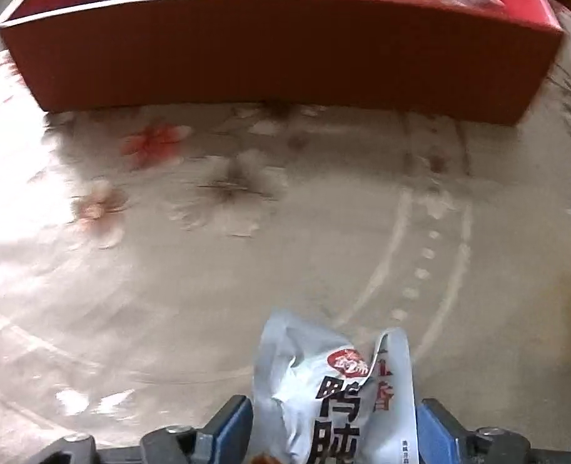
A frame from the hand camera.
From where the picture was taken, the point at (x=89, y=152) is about 224 mm away.
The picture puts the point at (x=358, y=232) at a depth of 194 mm.
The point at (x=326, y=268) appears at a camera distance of 186 mm.
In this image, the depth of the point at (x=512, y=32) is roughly 173 mm.
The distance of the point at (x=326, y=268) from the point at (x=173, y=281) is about 62 mm.
